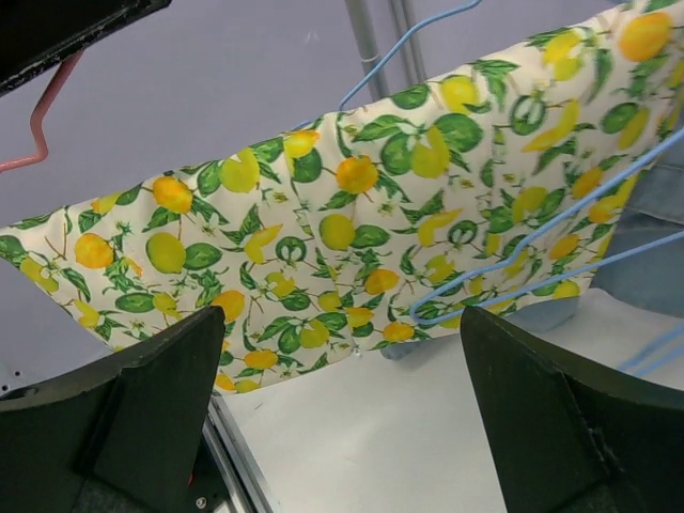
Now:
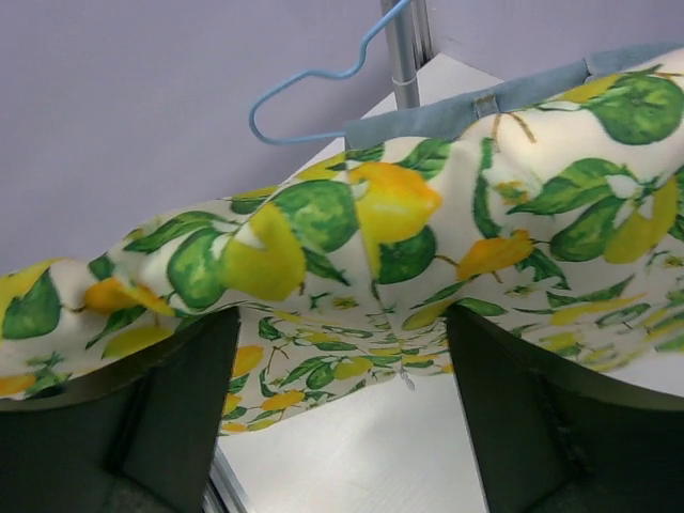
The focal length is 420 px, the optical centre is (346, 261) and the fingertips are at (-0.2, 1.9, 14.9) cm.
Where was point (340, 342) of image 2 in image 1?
[296, 290]
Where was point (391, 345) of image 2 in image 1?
[329, 285]
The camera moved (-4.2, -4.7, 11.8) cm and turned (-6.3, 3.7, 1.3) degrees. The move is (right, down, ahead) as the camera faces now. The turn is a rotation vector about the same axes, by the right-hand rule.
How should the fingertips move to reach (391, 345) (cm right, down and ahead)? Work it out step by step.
Same point in image 1: (329, 285)
Lens distortion: small
Corrected for the turn = (329, 285) rotated by (6.3, -3.7, -1.3) degrees = (302, 239)
Shift in y = 239 - 345 = -106 px
Pixels from centre = 239 - 261 = -22 px
Depth = (focal length · move down - pixels from centre · move ahead) / shift = (420 · (-4.7) - (-22) · 11.8) / (-106) = (-1974 - (-259.6)) / (-106) = -1714.4 / (-106) = 16.2 cm
Right of the camera = (x - centre x) · depth / focal length = (391 - 346) · 16.2 / 420 = 1.7 cm
Down from the camera = (y - centre y) · depth / focal length = (345 - 261) · 16.2 / 420 = 3.2 cm
From the fingertips = (right, down, depth) - fingertips = (1.7, 3.2, 16.2) - (-0.2, 1.9, 14.9) = (1.9, 1.3, 1.3) cm
Between the fingers? maybe
